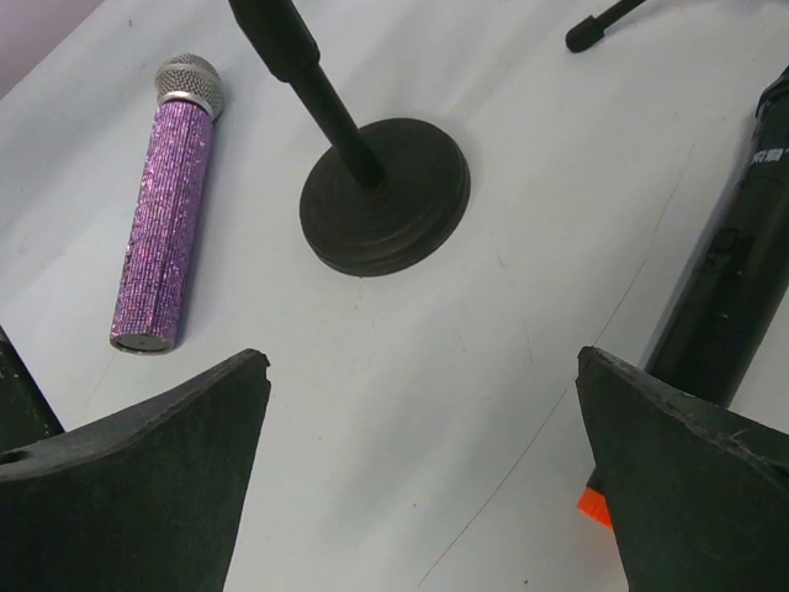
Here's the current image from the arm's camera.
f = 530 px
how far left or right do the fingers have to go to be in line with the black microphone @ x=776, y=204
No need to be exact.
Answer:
right: 15 cm
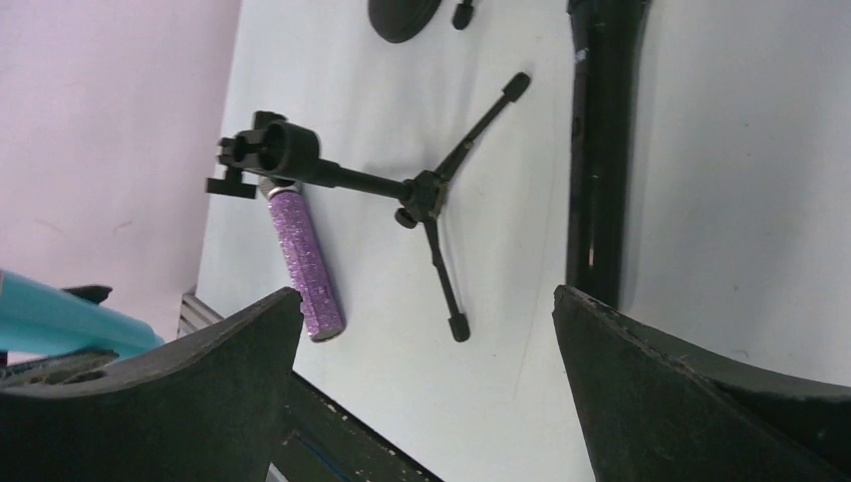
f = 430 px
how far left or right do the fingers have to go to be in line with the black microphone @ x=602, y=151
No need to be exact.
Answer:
right: 11 cm
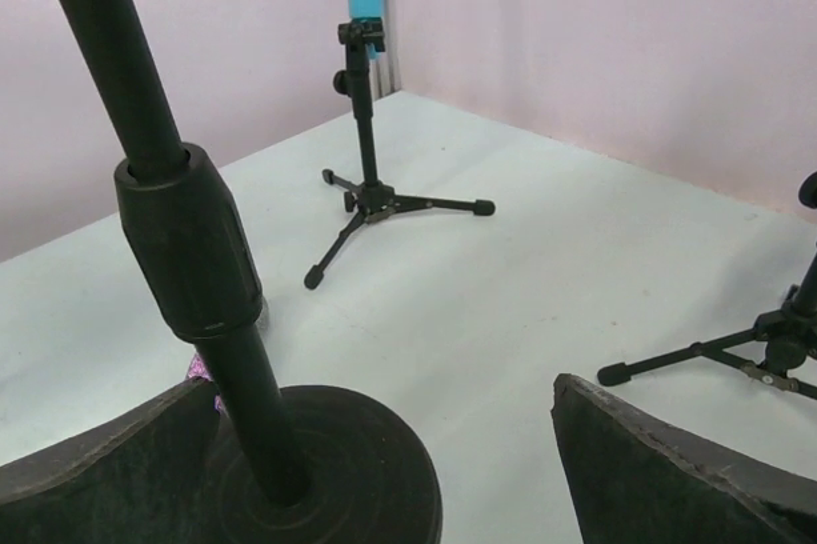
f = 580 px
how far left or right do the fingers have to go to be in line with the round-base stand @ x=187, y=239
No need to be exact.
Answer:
left: 4 cm
